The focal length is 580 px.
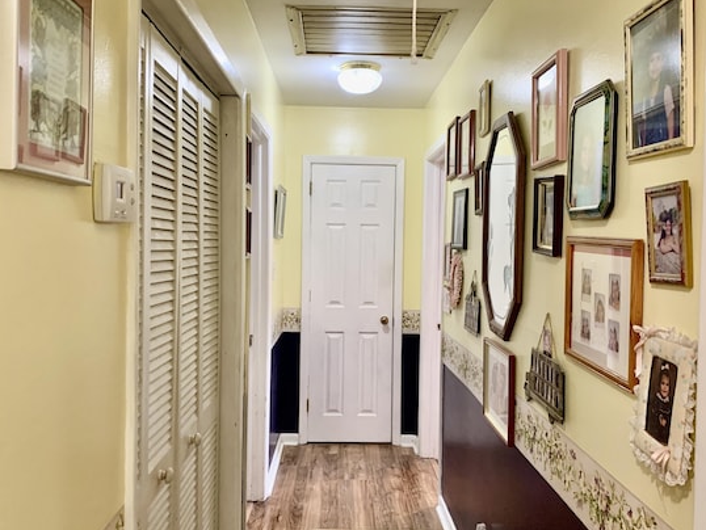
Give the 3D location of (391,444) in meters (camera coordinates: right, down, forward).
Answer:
(0.27, 1.26, 4.09)

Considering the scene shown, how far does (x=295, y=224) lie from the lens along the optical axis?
402 centimetres

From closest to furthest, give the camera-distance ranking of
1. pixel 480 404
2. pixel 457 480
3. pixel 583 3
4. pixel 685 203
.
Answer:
1. pixel 685 203
2. pixel 583 3
3. pixel 480 404
4. pixel 457 480

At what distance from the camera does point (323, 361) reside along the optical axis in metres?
4.06

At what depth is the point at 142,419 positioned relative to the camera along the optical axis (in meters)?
1.28

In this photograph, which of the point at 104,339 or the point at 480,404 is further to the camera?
the point at 480,404

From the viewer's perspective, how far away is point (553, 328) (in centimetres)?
159

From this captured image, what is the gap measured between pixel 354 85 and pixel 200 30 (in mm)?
1596

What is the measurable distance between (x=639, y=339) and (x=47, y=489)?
3.42 feet

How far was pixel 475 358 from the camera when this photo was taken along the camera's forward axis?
2.45 m

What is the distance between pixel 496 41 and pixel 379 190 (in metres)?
1.90

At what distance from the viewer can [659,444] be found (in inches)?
40.1

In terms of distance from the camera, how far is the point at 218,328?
215 cm

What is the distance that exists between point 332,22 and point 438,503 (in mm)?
2497

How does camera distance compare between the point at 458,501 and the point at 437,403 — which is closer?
the point at 458,501

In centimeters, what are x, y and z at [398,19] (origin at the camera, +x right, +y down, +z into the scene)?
(19, -104, 242)

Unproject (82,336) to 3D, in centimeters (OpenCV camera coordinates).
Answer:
(-43, 11, 91)

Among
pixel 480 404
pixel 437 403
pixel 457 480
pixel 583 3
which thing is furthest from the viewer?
pixel 437 403

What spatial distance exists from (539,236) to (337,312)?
2.51 metres

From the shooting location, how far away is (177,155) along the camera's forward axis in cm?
156

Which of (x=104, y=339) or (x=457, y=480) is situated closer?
(x=104, y=339)

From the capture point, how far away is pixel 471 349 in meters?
2.53

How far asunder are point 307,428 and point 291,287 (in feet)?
3.26
